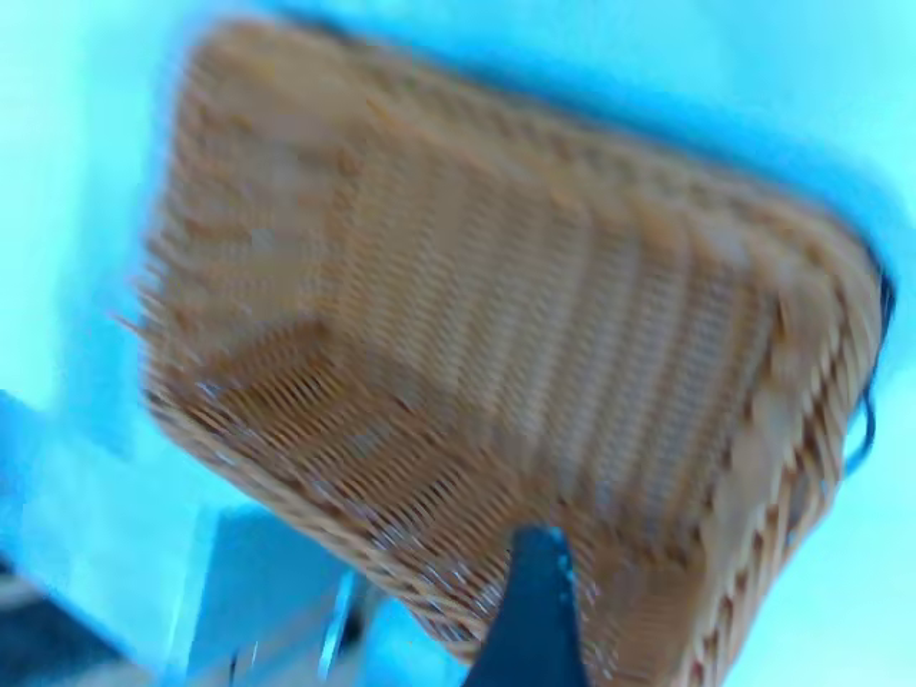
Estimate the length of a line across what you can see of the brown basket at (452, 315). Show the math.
Physical span ≈ 33.7 cm
Opposite edges: (150, 262), (832, 495)
Span in the image = √((832 - 150)² + (495 - 262)²) = 721 px
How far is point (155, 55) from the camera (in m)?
0.59
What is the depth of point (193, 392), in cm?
46.8
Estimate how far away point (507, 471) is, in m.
0.50
